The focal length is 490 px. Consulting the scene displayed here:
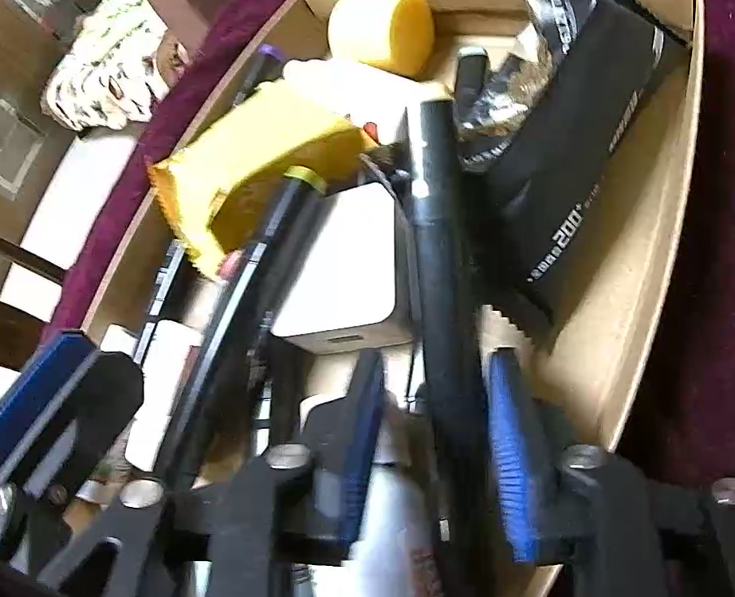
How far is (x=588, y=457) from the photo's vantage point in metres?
0.078

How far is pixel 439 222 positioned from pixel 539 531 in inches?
3.03

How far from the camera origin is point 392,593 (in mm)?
101

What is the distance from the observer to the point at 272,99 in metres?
0.174

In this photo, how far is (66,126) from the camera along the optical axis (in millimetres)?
2212

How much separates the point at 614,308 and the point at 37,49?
128.61 inches

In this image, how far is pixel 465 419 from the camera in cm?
11.5

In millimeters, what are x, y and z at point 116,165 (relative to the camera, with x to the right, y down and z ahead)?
(-1155, -560, 1968)

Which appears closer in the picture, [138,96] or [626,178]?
[626,178]

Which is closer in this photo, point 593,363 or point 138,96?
point 593,363

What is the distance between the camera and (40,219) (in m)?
2.291

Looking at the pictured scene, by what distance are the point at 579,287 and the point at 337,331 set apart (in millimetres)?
76

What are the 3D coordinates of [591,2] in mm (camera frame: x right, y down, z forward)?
(70, -94, 124)

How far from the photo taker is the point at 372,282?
0.487 feet

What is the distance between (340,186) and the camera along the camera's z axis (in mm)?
174

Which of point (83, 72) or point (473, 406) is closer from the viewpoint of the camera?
point (473, 406)

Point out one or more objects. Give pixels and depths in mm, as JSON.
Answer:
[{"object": "cardboard box", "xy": [650, 211], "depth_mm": 139}, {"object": "white charger block", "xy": [347, 269], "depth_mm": 154}, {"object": "black pouch", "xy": [570, 131], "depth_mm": 122}, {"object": "black marker", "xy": [442, 275], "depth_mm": 119}]

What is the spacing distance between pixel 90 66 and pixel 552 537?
225.3cm
